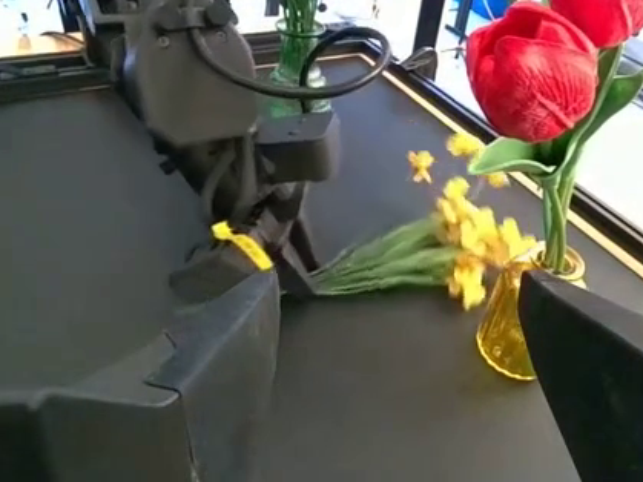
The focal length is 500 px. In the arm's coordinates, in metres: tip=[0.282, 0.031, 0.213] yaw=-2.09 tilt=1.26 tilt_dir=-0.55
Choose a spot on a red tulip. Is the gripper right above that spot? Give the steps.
Red tulip: pixel (531, 54)
Where the gripper would land: below the picture
Gap right in the picture ≈ 0.028 m
Gap up in the picture ≈ 0.049 m
Picture right, in the arm's axes = (cos(yaw), sin(yaw)) = (cos(-2.09), sin(-2.09)) = (-0.496, -0.868)
Picture up, in the arm's axes = (-sin(yaw), cos(yaw)) = (0.868, -0.496)
Move = gap right × picture right + gap up × picture up = 0.028 × (-0.496, -0.868) + 0.049 × (0.868, -0.496) = (0.029, -0.049) m
New position = tip + move = (0.282, 0.031) + (0.029, -0.049) = (0.311, -0.018) m
Length of the move = √(0.029² + (-0.049)²) = 0.057 m
Lined up (within 0.02 m)? 0.057 ≥ 0.02, so no
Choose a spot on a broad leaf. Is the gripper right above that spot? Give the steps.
Broad leaf: pixel (507, 154)
Where the gripper would land: below the picture
Gap right in the picture ≈ 0.045 m
Gap up in the picture ≈ 0.088 m
Picture right, in the arm's axes = (cos(yaw), sin(yaw)) = (cos(-2.09), sin(-2.09)) = (-0.496, -0.868)
Picture up, in the arm's axes = (-sin(yaw), cos(yaw)) = (0.868, -0.496)
Move = gap right × picture right + gap up × picture up = 0.045 × (-0.496, -0.868) + 0.088 × (0.868, -0.496) = (0.054, -0.083) m
New position = tip + move = (0.282, 0.031) + (0.054, -0.083) = (0.336, -0.052) m
Length of the move = √(0.054² + (-0.083)²) = 0.099 m
Lined up (within 0.02 m)? 0.099 ≥ 0.02, so no
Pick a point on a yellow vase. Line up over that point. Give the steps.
Yellow vase: pixel (501, 341)
Where the gripper would land: below the picture
Gap right in the picture ≈ 0.104 m
Gap up in the picture ≈ 0.145 m
Picture right, in the arm's axes = (cos(yaw), sin(yaw)) = (cos(-2.09), sin(-2.09)) = (-0.496, -0.868)
Picture up, in the arm's axes = (-sin(yaw), cos(yaw)) = (0.868, -0.496)
Move = gap right × picture right + gap up × picture up = 0.104 × (-0.496, -0.868) + 0.145 × (0.868, -0.496) = (0.074, -0.162) m
New position = tip + move = (0.282, 0.031) + (0.074, -0.162) = (0.356, -0.131) m
Length of the move = √(0.074² + (-0.162)²) = 0.178 m
Lined up before the move (within 0.02 m)? 0.178 ≥ 0.02, so no
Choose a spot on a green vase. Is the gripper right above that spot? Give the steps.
Green vase: pixel (300, 42)
Where the gripper would land: below the picture
Gap right in the picture ≈ -0.068 m
Gap up in the picture ≈ 0.418 m
Picture right, in the arm's axes = (cos(yaw), sin(yaw)) = (cos(-2.09), sin(-2.09)) = (-0.496, -0.868)
Picture up, in the arm's axes = (-sin(yaw), cos(yaw)) = (0.868, -0.496)
Move = gap right × picture right + gap up × picture up = -0.068 × (-0.496, -0.868) + 0.418 × (0.868, -0.496) = (0.397, -0.148) m
New position = tip + move = (0.282, 0.031) + (0.397, -0.148) = (0.679, -0.117) m
Length of the move = √(0.397² + (-0.148)²) = 0.424 m
Lined up (within 0.02 m)? 0.424 ≥ 0.02, so no
